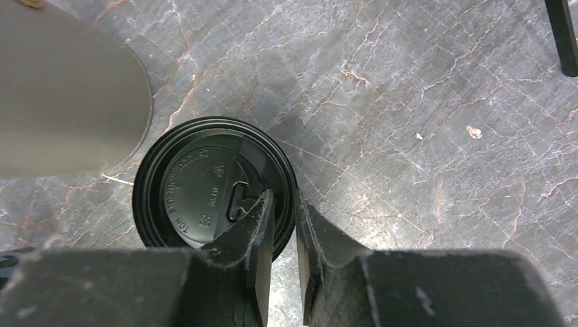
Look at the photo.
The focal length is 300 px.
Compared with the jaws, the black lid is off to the left.
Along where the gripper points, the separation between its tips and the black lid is 0.9 inches.
